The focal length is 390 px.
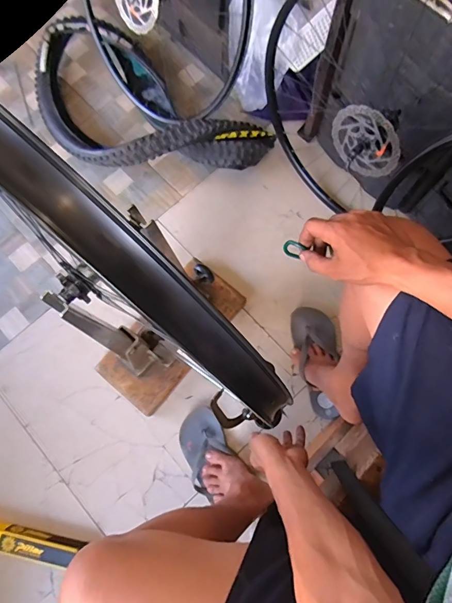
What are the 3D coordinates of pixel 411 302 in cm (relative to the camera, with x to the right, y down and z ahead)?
(22.2, 0.2, 46.9)

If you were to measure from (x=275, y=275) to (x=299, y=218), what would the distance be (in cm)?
18.0

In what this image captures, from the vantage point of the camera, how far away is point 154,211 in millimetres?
1100

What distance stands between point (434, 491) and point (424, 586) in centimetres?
9.6

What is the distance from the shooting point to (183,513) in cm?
59.4

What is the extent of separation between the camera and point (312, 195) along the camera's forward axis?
1.082m

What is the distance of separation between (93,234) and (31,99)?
1.252 metres

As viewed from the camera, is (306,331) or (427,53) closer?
(427,53)

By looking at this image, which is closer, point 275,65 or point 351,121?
point 351,121

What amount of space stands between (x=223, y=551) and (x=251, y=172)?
0.937 metres

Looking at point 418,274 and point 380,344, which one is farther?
point 380,344

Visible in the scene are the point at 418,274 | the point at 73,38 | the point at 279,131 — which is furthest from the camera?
the point at 73,38

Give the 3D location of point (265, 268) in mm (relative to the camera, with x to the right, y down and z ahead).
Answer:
(107, -88, 1053)

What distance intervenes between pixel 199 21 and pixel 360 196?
696 mm

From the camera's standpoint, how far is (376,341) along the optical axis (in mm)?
531

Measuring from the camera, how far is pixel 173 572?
0.412 m

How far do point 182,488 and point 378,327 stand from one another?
0.632 m

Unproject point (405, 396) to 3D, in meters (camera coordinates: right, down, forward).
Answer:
(0.217, 0.115, 0.475)

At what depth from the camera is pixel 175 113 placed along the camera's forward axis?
112.5 cm

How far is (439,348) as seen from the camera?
1.484ft

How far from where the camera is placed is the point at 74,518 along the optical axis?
90.1 centimetres

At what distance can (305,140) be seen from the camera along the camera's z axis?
1.139 metres

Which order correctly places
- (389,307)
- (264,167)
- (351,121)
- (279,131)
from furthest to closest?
(264,167) → (279,131) → (351,121) → (389,307)
